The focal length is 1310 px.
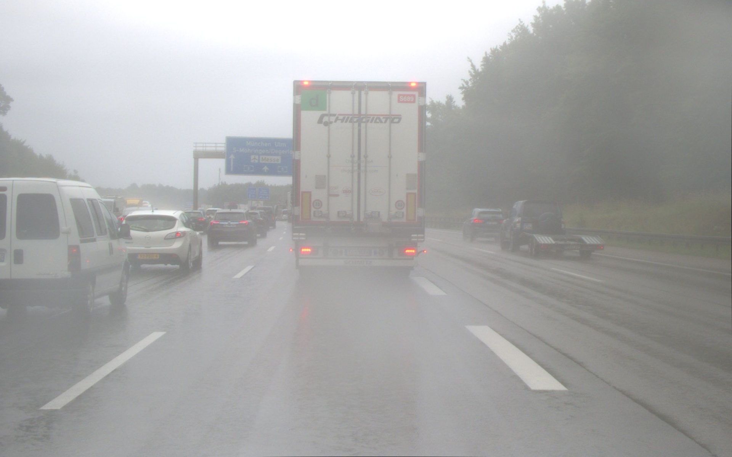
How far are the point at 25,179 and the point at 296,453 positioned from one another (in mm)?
10383

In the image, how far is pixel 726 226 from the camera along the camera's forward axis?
53.8m

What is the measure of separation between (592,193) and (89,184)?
25233 mm

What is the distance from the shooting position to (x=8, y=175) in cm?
1637

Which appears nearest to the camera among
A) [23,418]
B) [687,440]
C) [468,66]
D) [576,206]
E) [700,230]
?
[687,440]

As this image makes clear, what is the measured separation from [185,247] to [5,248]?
13.4 meters

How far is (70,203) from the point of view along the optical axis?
16.4 m

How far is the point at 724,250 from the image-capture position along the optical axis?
47.9 metres

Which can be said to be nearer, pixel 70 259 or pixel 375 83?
pixel 70 259

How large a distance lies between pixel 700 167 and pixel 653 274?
40.9 metres

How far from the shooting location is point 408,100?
25.3m

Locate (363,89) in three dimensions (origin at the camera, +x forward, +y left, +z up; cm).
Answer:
(2509, -1, 256)

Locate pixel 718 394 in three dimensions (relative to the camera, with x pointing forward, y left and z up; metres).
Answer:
(10.67, -2.89, -1.38)

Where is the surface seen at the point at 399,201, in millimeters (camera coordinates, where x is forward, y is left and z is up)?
(25339, -702, 430)

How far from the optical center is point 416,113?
996 inches

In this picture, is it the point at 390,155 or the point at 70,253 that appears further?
the point at 390,155

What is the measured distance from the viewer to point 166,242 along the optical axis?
29.6 m

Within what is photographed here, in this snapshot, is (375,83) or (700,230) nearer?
(375,83)

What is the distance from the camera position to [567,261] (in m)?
39.6

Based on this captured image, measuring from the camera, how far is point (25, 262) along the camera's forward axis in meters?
16.3

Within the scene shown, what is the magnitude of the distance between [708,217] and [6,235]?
4499 cm

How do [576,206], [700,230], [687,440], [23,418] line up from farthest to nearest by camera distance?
[700,230] > [576,206] > [23,418] > [687,440]

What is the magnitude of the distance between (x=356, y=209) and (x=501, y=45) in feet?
13.8
